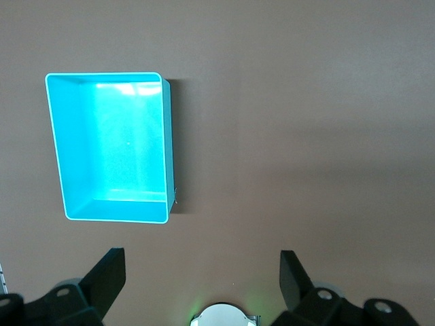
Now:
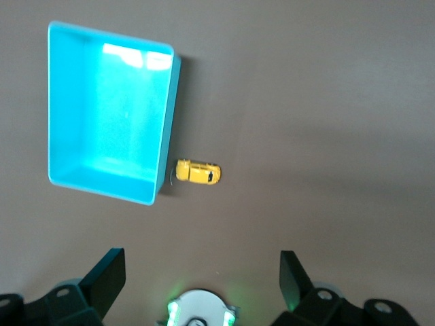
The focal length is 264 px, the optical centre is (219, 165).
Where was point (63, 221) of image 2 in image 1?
[85, 255]
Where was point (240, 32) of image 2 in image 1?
[220, 49]
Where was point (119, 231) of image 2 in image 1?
[139, 255]
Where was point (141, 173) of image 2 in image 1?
[150, 196]
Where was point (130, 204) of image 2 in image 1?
[146, 227]
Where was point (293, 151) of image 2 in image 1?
[291, 149]
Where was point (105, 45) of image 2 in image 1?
[98, 83]
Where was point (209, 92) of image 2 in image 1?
[201, 109]
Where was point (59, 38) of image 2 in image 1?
[56, 85]
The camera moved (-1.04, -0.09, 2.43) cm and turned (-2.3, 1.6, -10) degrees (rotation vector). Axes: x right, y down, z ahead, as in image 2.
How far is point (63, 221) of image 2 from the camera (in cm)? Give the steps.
Same point in image 1: (85, 255)
Lens distortion: small
Corrected for the turn = (85, 255) rotated by (2.3, -1.6, 10) degrees = (64, 219)
Disparity in y = 219 - 221 = -2 px, too small to triangulate
Depth ≈ 71.4 cm
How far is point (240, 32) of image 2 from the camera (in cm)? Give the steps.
Same point in image 1: (220, 49)
Lens distortion: small
Corrected for the turn = (220, 49) rotated by (2.3, -1.6, 10) degrees = (234, 38)
Disparity in x = 234 - 240 = -6 px, too small to triangulate
Depth ≈ 54.3 cm
